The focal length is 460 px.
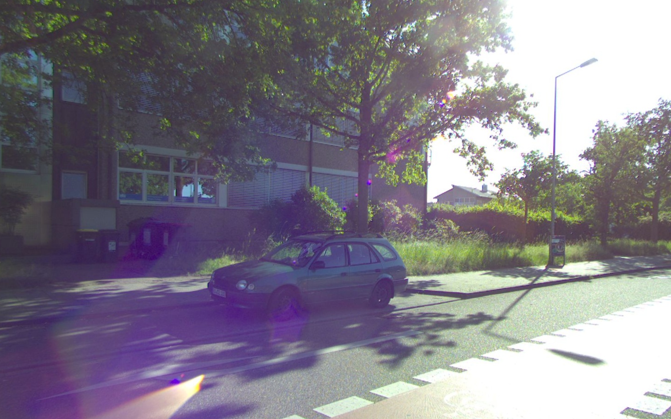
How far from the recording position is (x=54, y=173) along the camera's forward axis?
17.3 meters

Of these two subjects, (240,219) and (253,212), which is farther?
(240,219)

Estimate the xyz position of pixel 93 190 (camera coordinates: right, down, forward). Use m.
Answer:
(-9.78, -0.75, 18.27)

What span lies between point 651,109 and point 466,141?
108ft

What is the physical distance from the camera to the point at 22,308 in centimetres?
715

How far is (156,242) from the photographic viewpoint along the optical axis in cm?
1607

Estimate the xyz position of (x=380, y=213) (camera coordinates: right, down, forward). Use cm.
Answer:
(237, 22, 2495)

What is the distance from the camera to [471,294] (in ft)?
36.8

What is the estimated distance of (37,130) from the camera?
54.4ft

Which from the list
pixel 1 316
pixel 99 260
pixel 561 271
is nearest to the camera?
pixel 1 316

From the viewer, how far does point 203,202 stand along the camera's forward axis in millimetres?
21264

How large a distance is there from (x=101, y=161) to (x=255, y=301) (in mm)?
13873

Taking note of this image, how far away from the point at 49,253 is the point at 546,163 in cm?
2182

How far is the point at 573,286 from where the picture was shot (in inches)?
524

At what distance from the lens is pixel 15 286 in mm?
8684

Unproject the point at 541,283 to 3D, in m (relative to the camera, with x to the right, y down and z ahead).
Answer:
(6.07, 2.10, 13.79)

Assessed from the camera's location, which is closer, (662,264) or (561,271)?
(561,271)

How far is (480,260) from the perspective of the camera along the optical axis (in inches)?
692

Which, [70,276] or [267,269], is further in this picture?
[70,276]

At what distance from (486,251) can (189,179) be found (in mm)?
15764

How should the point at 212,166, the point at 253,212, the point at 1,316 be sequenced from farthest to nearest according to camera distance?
the point at 253,212 → the point at 212,166 → the point at 1,316

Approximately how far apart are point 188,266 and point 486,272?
9.52 m

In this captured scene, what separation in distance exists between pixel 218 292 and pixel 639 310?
807 centimetres
